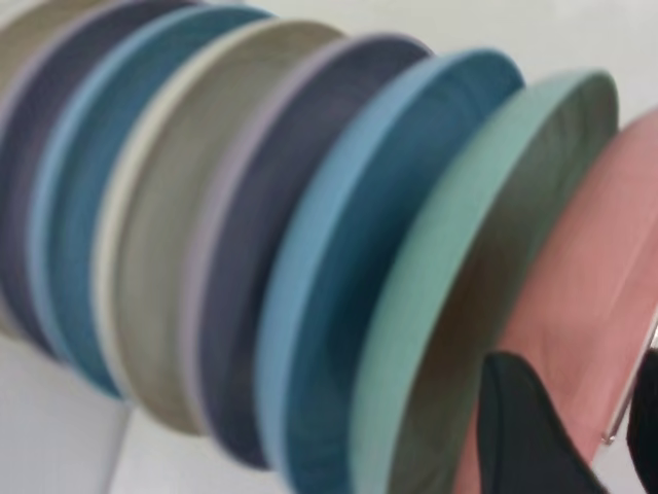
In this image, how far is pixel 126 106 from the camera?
10.34 inches

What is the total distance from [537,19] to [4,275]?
0.32 metres

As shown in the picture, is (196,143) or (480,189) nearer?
(480,189)

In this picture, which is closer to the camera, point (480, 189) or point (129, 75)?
point (480, 189)

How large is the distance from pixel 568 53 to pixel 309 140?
0.21 metres

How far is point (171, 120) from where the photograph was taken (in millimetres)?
241

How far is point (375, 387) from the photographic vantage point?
0.590ft

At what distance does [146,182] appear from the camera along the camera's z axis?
9.33 inches

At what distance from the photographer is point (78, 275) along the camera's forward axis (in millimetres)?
260

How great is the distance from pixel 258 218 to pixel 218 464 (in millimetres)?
268

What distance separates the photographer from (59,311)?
26.1 cm

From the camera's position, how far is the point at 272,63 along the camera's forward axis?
0.882 feet

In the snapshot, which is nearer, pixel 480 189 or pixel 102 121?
pixel 480 189

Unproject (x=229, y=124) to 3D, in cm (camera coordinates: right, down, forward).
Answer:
(-4.3, -5.3, 25.7)

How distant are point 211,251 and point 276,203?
0.03 m

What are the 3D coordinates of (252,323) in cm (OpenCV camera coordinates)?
(-3.0, 2.5, 22.7)

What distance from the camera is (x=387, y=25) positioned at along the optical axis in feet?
1.38
